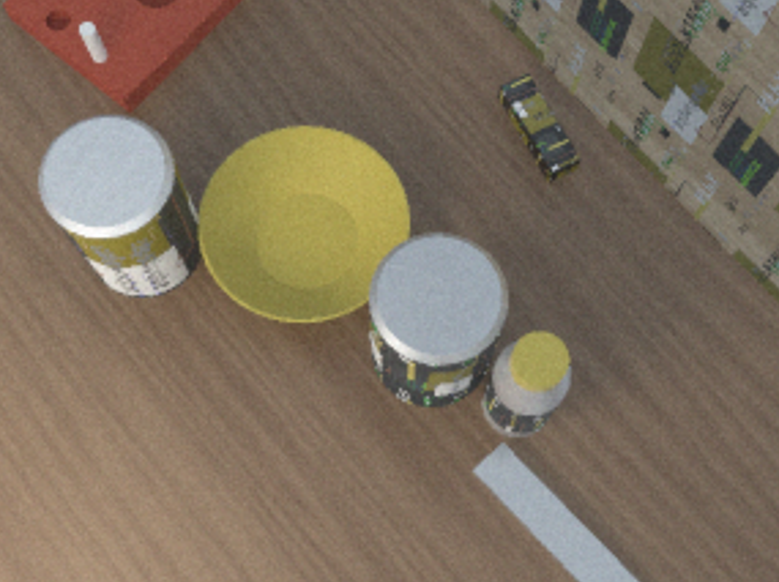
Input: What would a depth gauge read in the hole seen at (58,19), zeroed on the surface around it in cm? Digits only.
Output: 1.0
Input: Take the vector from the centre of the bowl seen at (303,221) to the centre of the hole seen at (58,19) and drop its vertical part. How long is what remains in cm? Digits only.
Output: 22.7
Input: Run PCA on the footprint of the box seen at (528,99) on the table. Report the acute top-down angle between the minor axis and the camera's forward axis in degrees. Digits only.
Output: 63
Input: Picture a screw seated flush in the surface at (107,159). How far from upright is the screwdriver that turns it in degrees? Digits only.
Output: 0
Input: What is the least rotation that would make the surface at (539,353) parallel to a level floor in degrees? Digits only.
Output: 0
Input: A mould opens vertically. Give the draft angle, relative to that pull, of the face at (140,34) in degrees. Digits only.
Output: 90
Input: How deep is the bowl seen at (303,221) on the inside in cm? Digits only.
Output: 3.1
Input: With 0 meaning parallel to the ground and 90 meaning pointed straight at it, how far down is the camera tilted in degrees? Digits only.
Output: 71
